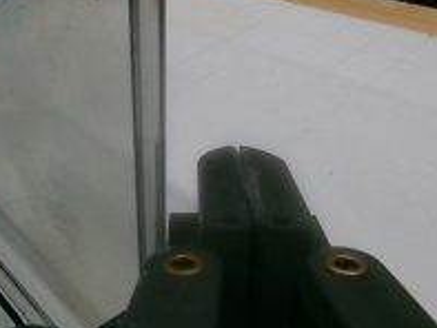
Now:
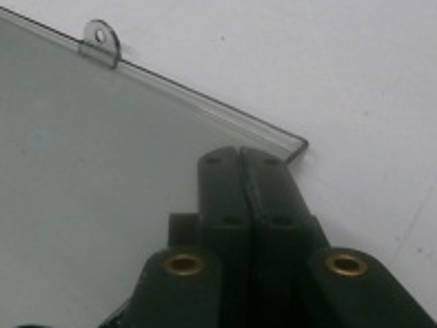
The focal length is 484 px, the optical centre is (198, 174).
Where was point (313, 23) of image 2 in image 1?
[404, 169]
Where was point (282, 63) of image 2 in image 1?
[379, 196]
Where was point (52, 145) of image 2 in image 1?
hidden
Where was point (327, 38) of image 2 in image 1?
[415, 182]
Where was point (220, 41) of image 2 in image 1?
[328, 173]
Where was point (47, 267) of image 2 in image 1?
hidden
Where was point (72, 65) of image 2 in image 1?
hidden
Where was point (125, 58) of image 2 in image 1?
hidden
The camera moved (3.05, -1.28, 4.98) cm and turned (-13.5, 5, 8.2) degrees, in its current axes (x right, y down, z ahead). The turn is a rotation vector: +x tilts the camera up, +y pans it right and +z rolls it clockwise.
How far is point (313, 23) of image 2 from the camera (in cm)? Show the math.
Match in image 1: (404, 169)
Lens distortion: small
With the camera's turn undone = (404, 169) rotated by (13.5, -5, -8.2) degrees = (351, 28)
Disparity in x = 351 - 313 = 38 px
Pixels from centre = 351 - 198 = 153 px
Depth = (focal length * move right - pixels from centre * move ahead) / disparity = (484 * 3.05 - 153 * 4.98) / 38 = (1476.2 - 761.94) / 38 = 714.26 / 38 = 18.8 cm
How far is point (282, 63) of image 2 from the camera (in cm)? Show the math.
Match in image 1: (379, 196)
Lens distortion: small
With the camera's turn undone = (379, 196) rotated by (13.5, -5, -8.2) degrees = (329, 59)
Disparity in x = 329 - 282 = 47 px
Pixels from centre = 329 - 198 = 131 px
Depth = (focal length * move right - pixels from centre * move ahead) / disparity = (484 * 3.05 - 131 * 4.98) / 47 = (1476.2 - 652.38) / 47 = 823.82 / 47 = 17.5 cm
